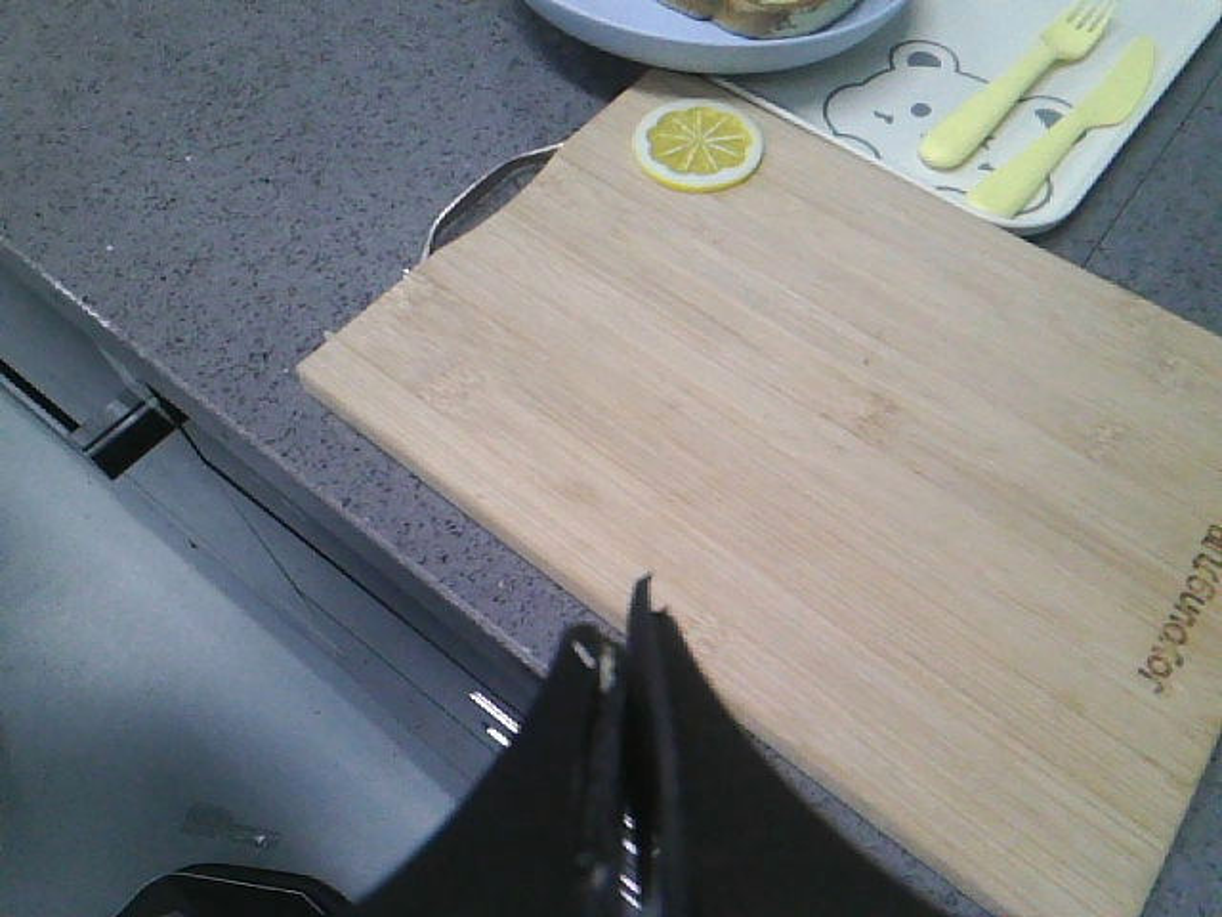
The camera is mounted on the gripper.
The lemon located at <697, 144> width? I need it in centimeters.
5.8

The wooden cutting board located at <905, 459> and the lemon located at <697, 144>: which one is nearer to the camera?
wooden cutting board

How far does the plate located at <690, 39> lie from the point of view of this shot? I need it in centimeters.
41.5

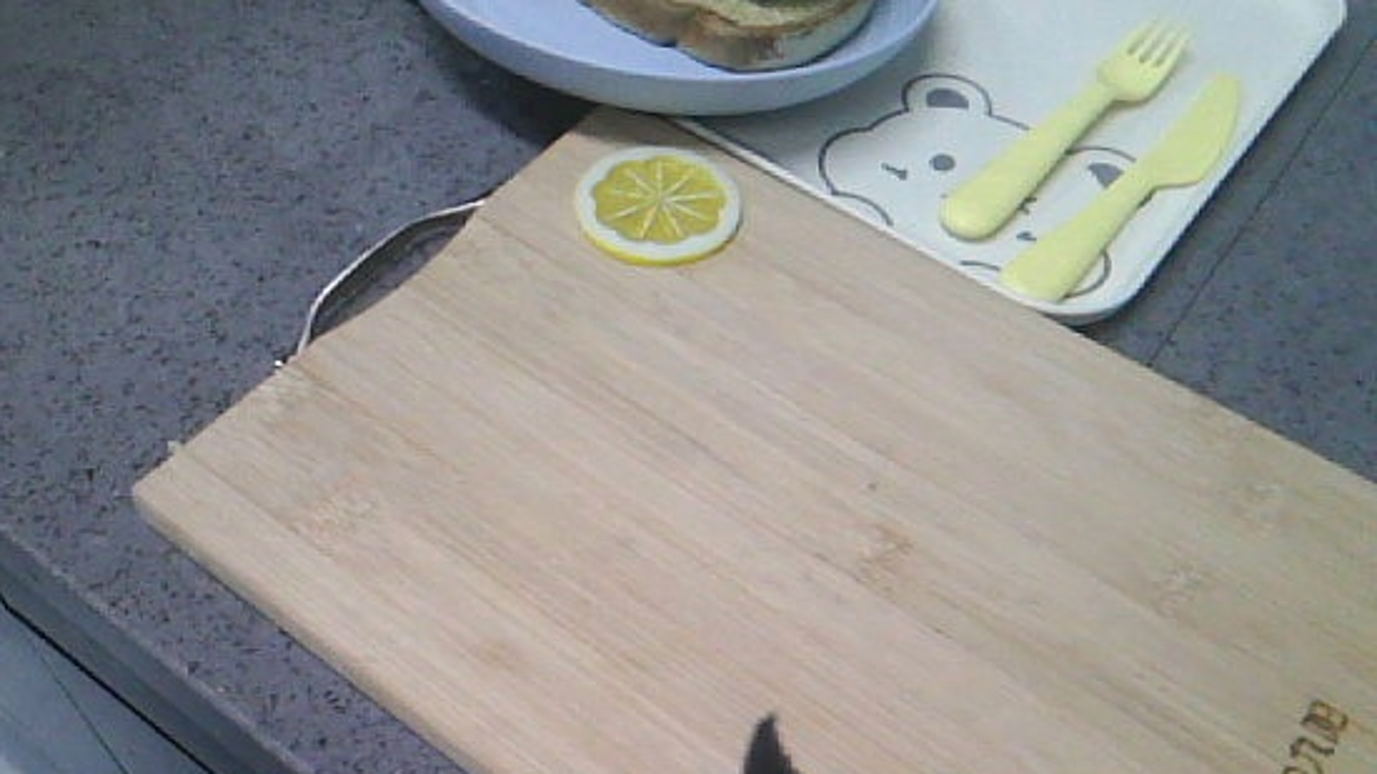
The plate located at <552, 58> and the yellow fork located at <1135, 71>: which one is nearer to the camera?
plate

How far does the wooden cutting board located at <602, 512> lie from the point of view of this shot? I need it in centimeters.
36.4

